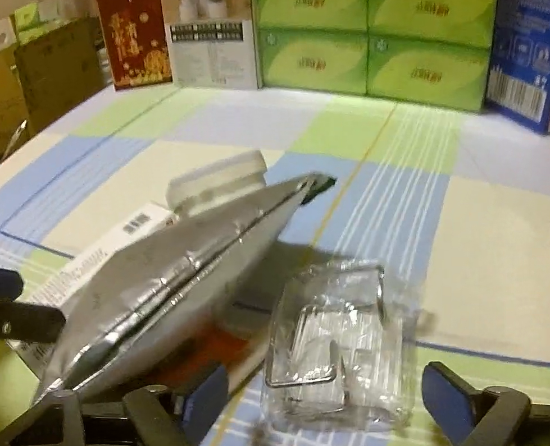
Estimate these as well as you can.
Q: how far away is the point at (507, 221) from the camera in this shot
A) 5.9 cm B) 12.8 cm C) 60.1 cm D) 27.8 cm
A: D
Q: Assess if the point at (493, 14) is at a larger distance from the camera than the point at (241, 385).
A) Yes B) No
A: A
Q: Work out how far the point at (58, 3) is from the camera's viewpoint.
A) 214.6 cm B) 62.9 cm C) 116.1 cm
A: C
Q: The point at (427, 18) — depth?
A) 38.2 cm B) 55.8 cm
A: A
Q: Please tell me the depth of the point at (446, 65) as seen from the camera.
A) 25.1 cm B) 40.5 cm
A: B
